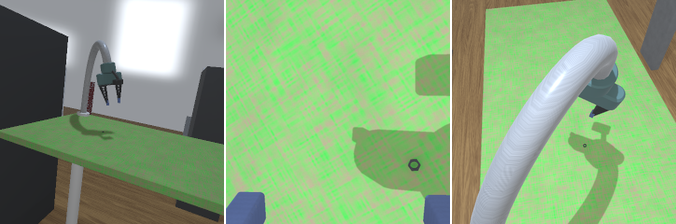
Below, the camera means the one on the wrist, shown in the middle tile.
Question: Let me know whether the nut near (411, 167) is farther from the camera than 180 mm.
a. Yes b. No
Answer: a

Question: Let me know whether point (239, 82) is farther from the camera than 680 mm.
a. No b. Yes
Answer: a

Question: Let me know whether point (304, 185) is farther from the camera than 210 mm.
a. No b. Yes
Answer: b

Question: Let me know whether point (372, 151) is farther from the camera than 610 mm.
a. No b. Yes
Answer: a

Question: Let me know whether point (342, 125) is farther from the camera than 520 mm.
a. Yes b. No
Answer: b

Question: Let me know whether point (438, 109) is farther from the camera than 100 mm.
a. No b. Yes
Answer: b

